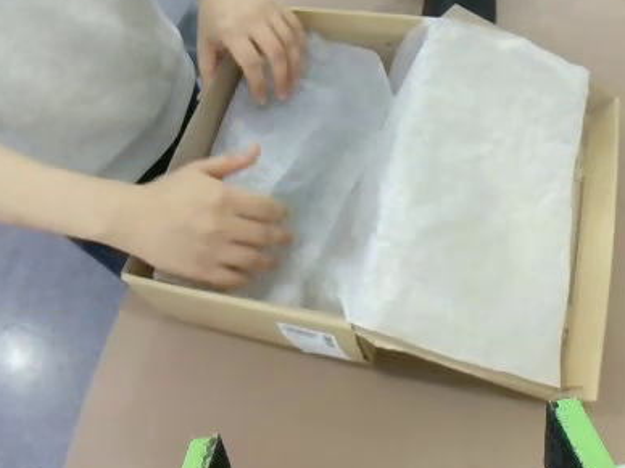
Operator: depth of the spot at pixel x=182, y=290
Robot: 19.1 in
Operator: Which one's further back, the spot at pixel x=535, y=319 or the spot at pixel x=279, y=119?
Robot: the spot at pixel x=279, y=119
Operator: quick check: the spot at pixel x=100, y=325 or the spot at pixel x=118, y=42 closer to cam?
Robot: the spot at pixel x=118, y=42
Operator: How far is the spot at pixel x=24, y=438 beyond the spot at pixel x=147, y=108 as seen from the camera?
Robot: 33.4 in
